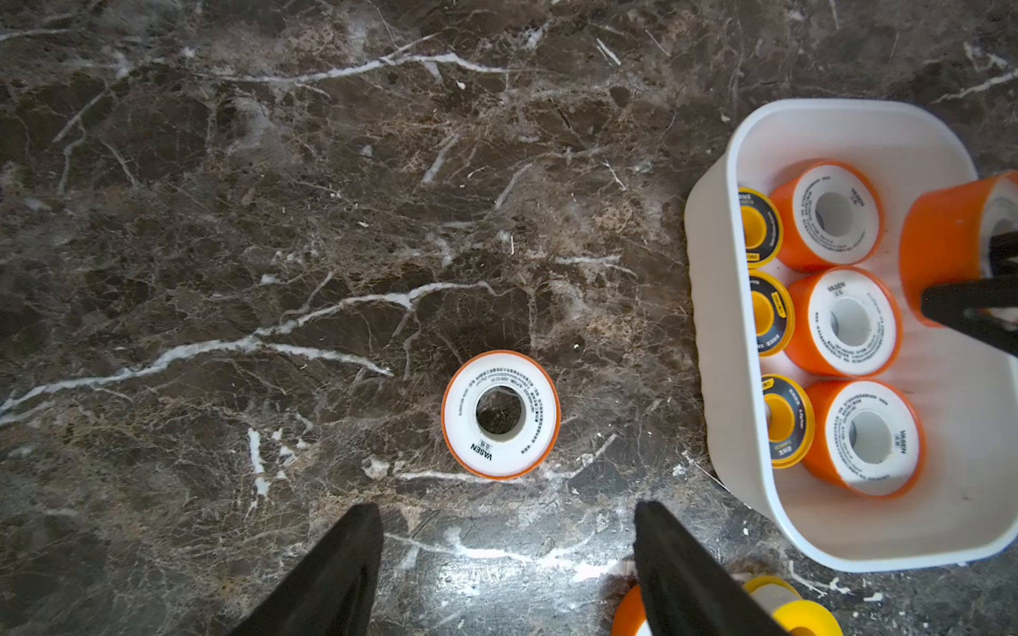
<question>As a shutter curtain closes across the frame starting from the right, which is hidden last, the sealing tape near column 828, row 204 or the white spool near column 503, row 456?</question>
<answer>the white spool</answer>
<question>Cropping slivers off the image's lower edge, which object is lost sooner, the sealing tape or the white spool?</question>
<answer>the white spool</answer>
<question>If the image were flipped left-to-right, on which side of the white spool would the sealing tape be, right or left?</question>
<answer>left</answer>
